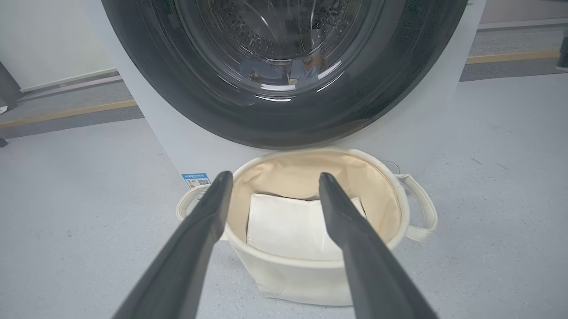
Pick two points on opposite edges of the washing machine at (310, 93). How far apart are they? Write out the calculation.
Actual size ~ 59.7 cm
Edge pixels: (131, 93), (452, 93)
Size in the image = 452 - 131 = 321 px
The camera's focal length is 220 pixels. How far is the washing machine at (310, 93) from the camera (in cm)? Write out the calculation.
Depth = focal length * actual size / size in the image = 220 * 59.7 / 321 = 40.9 cm
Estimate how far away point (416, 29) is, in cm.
28.8
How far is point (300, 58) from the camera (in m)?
0.428
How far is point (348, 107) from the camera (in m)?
0.369
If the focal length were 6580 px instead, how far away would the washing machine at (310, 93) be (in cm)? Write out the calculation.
Depth = focal length * actual size / size in the image = 6580 * 59.7 / 321 = 1223.8 cm
